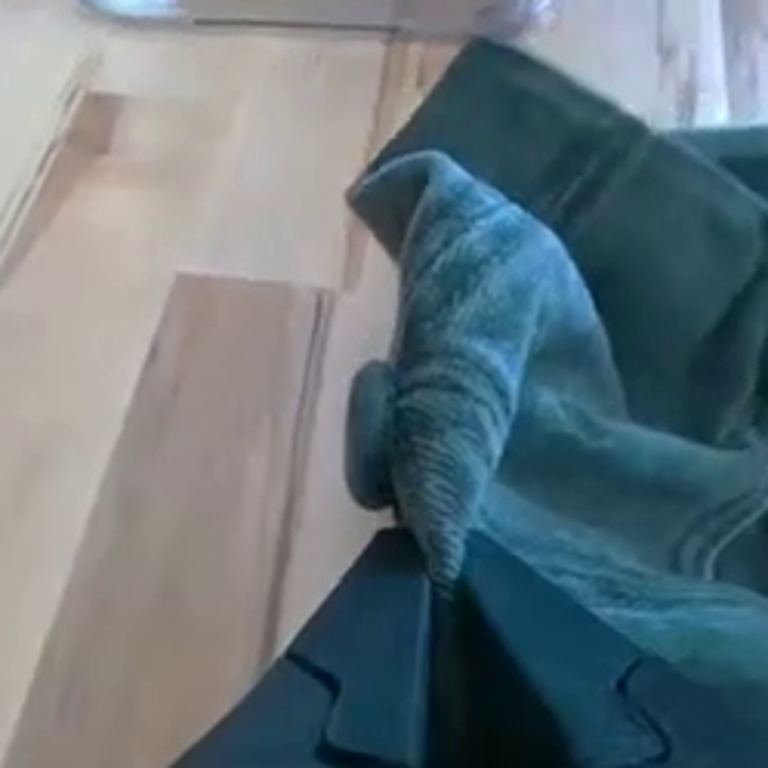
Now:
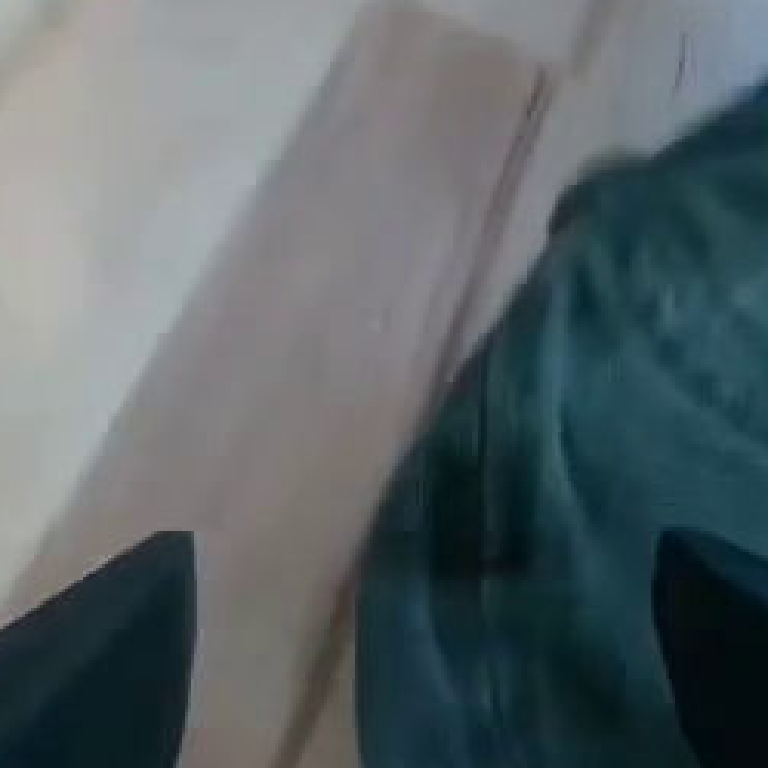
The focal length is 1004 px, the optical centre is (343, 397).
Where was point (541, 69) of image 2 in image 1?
[318, 295]
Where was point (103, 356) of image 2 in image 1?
[11, 648]
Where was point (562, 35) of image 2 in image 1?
[329, 259]
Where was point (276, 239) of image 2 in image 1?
[127, 509]
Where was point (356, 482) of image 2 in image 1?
[224, 684]
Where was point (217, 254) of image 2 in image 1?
[84, 537]
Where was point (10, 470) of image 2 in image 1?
out of view
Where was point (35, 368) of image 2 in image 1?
out of view
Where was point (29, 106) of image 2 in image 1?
out of view
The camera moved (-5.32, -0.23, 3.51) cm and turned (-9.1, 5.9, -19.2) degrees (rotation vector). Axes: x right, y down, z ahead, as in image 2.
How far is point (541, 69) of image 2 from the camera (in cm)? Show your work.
In image 1: (318, 295)
Lens distortion: small
With the camera's turn undone = (318, 295) rotated by (9.1, -5.9, 19.2) degrees = (277, 111)
Disparity in x = 277 - 541 = -264 px
Pixels from centre = 277 - 343 = -66 px
Depth = (focal length * move right - pixels from centre * move ahead) / disparity = (1004 * (-5.32) - (-66) * 3.51) / (-264) = (-5341.28 - (-231.66)) / (-264) = -5109.62 / (-264) = 19.4 cm
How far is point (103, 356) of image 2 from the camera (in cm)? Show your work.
In image 1: (11, 648)
Lens distortion: small
With the camera's turn undone = (11, 648) rotated by (9.1, -5.9, 19.2) degrees = (-140, 351)
Disparity in x = -140 - 103 = -243 px
Pixels from centre = -140 - 343 = -483 px
Depth = (focal length * move right - pixels from centre * move ahead) / disparity = (1004 * (-5.32) - (-483) * 3.51) / (-243) = (-5341.28 - (-1695.33)) / (-243) = -3645.95 / (-243) = 15.0 cm
